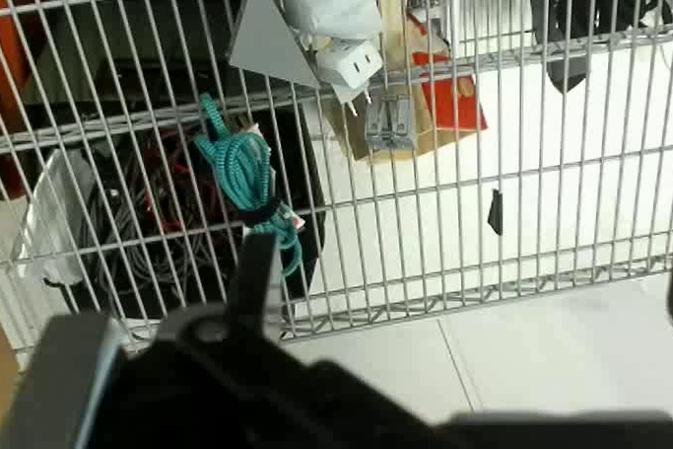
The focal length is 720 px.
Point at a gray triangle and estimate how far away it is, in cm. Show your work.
Position in the image: (267, 53)
Edge pixels: (230, 55), (287, 25)
Size in the image = sqrt((287 - 230)**2 + (55 - 25)**2) = 64 px
Actual size ~ 4.9 cm
Distance from the camera = focal length * actual size / size in the image = 720 * 4.9 / 64 = 55.1 cm
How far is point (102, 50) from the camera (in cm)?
61.7
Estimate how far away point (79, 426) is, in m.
0.091
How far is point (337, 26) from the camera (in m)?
0.538
